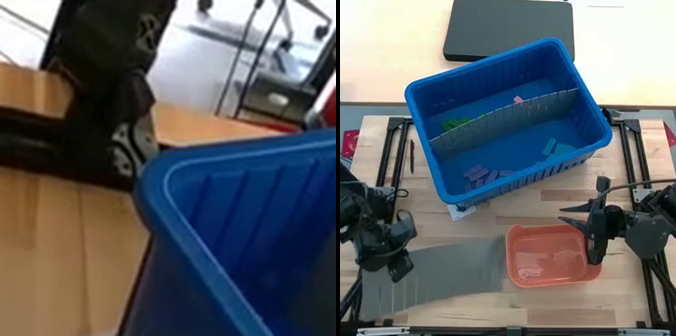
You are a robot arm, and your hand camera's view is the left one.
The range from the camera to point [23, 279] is 61.7 centimeters.
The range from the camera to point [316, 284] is 64.4 centimeters.
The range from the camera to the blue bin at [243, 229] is 54.5 centimeters.
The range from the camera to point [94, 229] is 70.0 centimeters.
